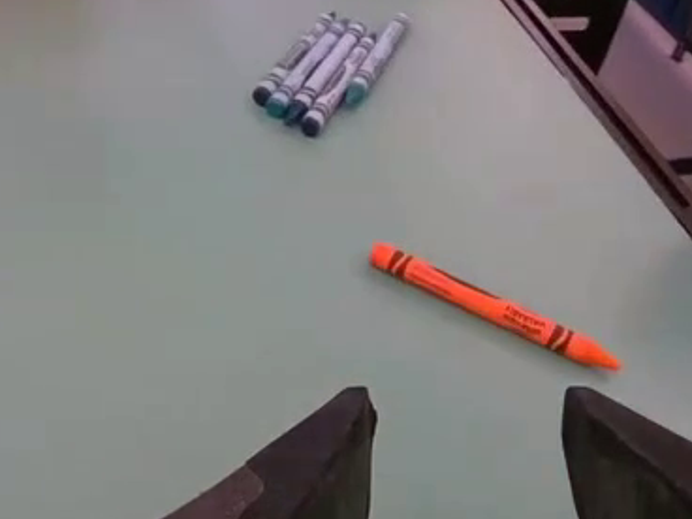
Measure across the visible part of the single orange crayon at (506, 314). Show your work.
Actual span ≈ 9.3 cm
Opposite edges: (370, 251), (619, 367)
Span in pixels = sqrt((619 - 370)^2 + (367 - 251)^2) = 275 px
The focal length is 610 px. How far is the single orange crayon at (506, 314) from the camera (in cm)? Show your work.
Distance = focal length * actual span / span in pixels = 610 * 9.3 / 275 = 20.6 cm
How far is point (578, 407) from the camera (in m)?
0.098
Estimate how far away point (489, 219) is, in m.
0.250
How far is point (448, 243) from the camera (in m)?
0.236
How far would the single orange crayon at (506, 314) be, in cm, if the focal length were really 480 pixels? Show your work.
Distance = focal length * actual span / span in pixels = 480 * 9.3 / 275 = 16.2 cm
